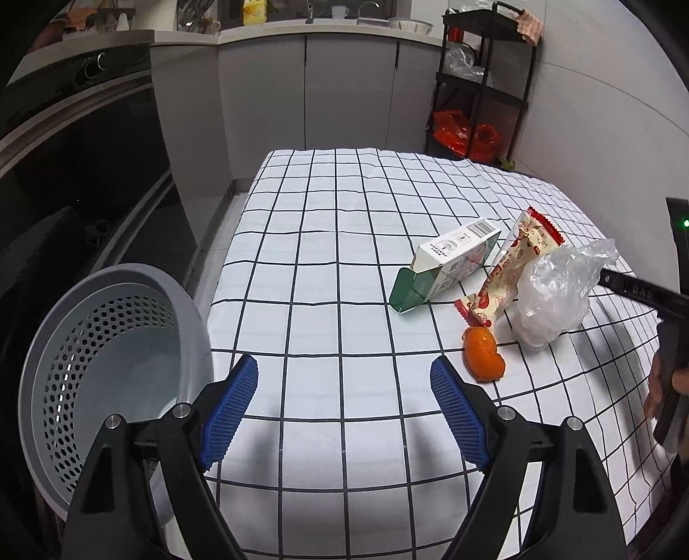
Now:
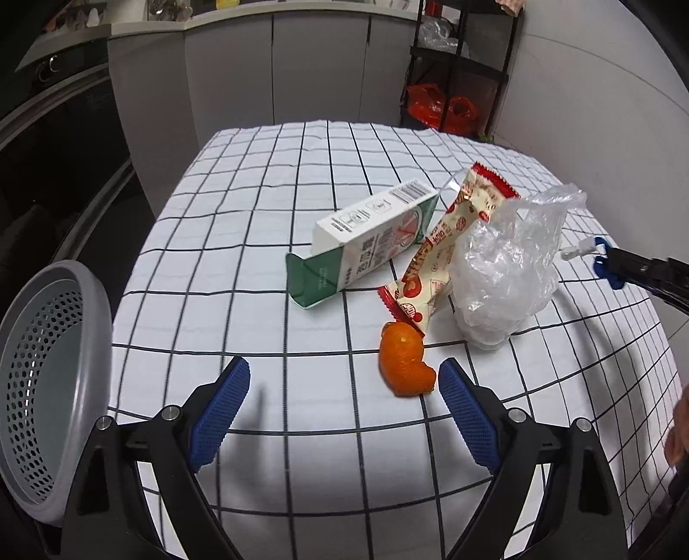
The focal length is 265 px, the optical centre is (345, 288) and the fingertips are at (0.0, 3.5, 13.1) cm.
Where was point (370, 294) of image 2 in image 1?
[448, 306]
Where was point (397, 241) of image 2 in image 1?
[468, 267]
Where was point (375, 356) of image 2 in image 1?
[460, 353]
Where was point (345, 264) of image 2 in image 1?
[437, 281]
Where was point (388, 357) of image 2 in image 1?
[474, 354]
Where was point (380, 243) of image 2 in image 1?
[460, 266]
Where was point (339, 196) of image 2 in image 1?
[407, 224]
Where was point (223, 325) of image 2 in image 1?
[335, 331]
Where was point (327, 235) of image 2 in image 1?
[429, 257]
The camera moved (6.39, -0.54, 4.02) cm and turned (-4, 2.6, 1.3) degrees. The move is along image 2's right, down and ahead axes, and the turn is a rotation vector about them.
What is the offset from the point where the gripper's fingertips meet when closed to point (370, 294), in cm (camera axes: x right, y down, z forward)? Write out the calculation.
Same point in image 1: (448, 306)
Lens distortion: too large to triangulate
Depth ~ 18.4 cm
Right of the camera = (x - centre x) * depth / focal length = (370 - 345) * 18.4 / 265 = 1.7 cm
Down from the camera = (y - centre y) * depth / focal length = (294 - 288) * 18.4 / 265 = 0.4 cm
From the fingertips = (right, down, depth) - fingertips = (1.7, 0.4, 18.4) - (0.0, 3.5, 13.1) = (1.7, -3.1, 5.3) cm
Would closing now pinch that exact spot? no
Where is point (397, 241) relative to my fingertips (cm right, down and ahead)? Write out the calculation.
Same point in image 1: (468, 267)
Lens distortion: too large to triangulate
Depth ~ 18.6 cm
Right of the camera ~ 3.8 cm
Down from the camera ~ -3.4 cm
From the fingertips = (right, down, depth) - fingertips = (3.8, -3.4, 18.6) - (0.0, 3.5, 13.1) = (3.8, -6.9, 5.5) cm
Would closing now pinch that exact spot? no
